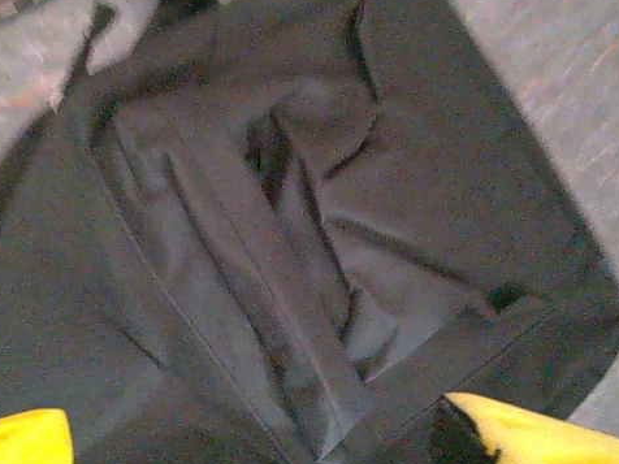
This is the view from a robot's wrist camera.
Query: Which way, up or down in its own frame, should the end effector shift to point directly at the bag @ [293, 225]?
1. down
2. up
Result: 1
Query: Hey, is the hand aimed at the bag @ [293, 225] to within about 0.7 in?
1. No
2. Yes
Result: 1
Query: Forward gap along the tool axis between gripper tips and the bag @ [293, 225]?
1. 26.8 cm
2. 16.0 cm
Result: 2
